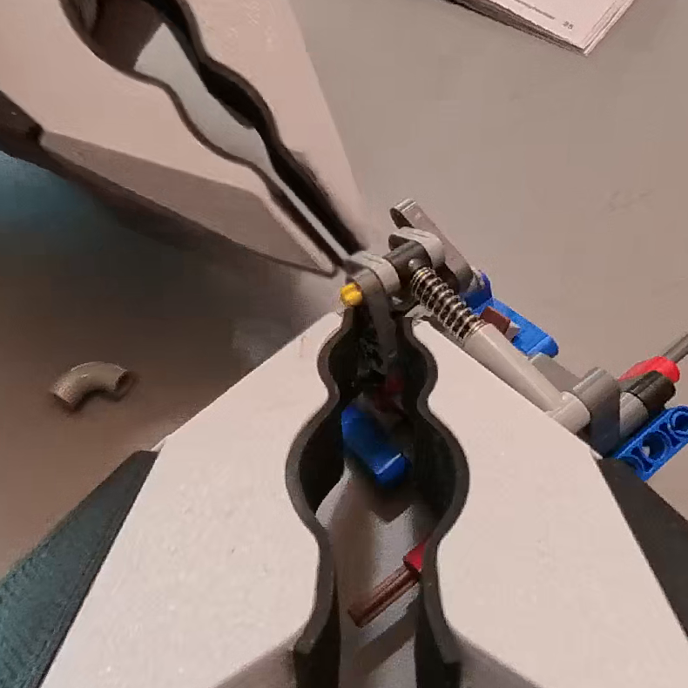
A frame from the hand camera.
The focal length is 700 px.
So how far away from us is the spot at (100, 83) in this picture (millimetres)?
145
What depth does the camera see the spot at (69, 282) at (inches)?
8.5
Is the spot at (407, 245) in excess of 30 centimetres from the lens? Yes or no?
no
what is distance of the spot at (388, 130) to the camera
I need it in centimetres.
23.7
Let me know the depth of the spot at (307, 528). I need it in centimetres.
8.2
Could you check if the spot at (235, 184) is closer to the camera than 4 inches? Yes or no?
no
